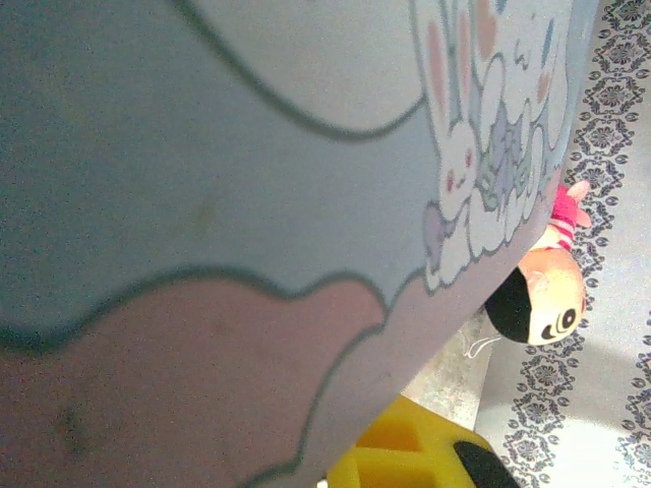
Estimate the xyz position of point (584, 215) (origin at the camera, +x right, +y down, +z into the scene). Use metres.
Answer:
(0.294, -0.036, 0.439)

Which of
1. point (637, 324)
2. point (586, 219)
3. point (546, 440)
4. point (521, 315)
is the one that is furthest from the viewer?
point (546, 440)

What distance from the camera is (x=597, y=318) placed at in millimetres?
561

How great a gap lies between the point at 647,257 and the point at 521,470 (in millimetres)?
359

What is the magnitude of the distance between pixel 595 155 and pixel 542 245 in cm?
27.8

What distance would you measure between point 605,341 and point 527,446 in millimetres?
196

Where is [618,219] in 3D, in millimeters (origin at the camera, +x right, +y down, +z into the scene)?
(421, -40, 555)

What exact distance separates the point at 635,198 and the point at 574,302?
0.268 meters

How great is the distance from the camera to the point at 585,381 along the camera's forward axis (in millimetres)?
564

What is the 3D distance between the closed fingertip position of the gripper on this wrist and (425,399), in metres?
0.270

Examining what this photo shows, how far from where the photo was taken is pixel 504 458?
61.6 cm

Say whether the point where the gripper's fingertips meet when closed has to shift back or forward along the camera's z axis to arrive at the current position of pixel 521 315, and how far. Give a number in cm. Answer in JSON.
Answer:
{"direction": "forward", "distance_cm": 30.0}

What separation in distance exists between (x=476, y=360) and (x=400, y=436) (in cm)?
46.2

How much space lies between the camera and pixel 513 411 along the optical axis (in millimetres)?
613

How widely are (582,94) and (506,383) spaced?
0.454 m

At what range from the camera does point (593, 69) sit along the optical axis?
583 millimetres

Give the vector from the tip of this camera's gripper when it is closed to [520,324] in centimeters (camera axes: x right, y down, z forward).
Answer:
(20.1, 4.3, 30.5)

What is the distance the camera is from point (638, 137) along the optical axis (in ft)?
1.800

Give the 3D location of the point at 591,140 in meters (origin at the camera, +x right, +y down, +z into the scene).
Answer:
(0.398, -0.156, 0.578)

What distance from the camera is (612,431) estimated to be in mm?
544

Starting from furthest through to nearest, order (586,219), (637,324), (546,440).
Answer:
1. (546,440)
2. (637,324)
3. (586,219)

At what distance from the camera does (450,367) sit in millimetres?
377

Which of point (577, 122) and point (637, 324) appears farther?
point (577, 122)

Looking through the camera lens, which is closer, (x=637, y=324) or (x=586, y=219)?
(x=586, y=219)

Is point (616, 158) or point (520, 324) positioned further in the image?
point (616, 158)

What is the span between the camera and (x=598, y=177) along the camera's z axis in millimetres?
571

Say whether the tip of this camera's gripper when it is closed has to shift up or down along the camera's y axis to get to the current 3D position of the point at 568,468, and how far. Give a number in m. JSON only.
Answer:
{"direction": "down", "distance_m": 0.284}
